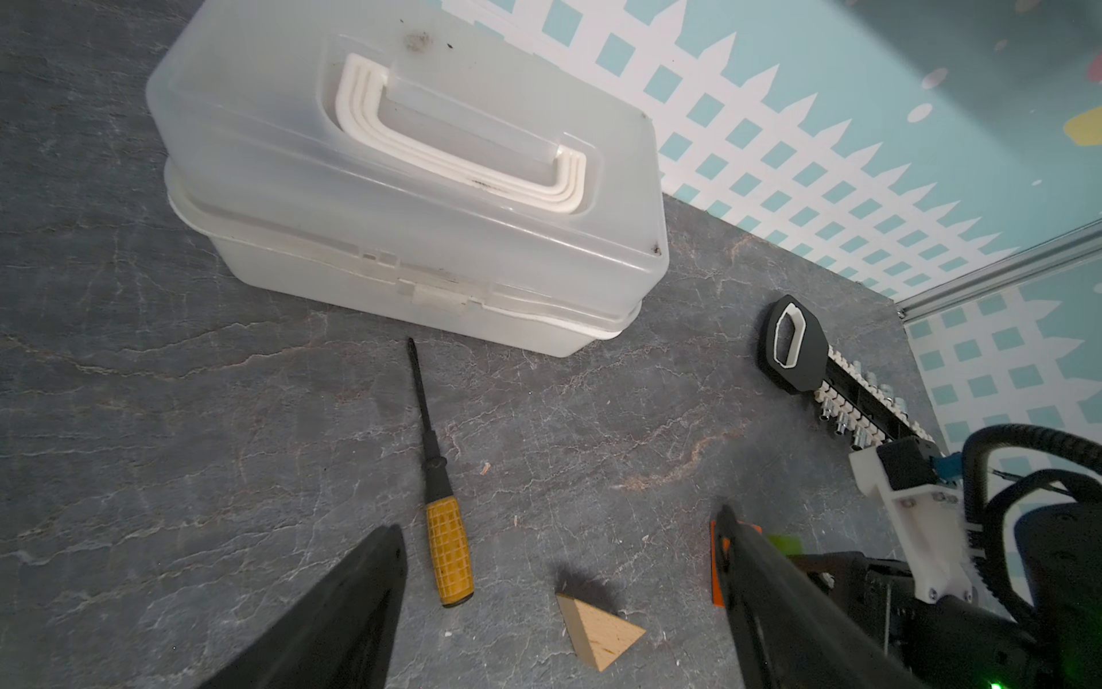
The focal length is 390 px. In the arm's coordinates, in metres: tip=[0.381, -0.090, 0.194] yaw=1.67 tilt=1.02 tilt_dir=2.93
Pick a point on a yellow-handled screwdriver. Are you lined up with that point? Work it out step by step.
Yellow-handled screwdriver: pixel (447, 554)
Where the gripper would land if lowered vertically: (434, 551)
Gap right in the image ≈ 0.008 m
Gap up in the image ≈ -0.002 m
Image right, in the arm's axes = (cos(yaw), sin(yaw)) = (cos(1.67), sin(1.67)) = (-0.099, 0.995)
Image up, in the arm's axes = (-sin(yaw), cos(yaw)) = (-0.995, -0.099)
Move = gap right × image right + gap up × image up = 0.008 × (-0.099, 0.995) + (-0.002) × (-0.995, -0.099) = (0.001, 0.008) m
New position = tip + move = (0.381, -0.090) + (0.001, 0.008) = (0.382, -0.082) m
Distance to move = √(0.001² + 0.008²) = 0.008 m
Lined up (within 0.02 m)? 0.008 < 0.02, so yes
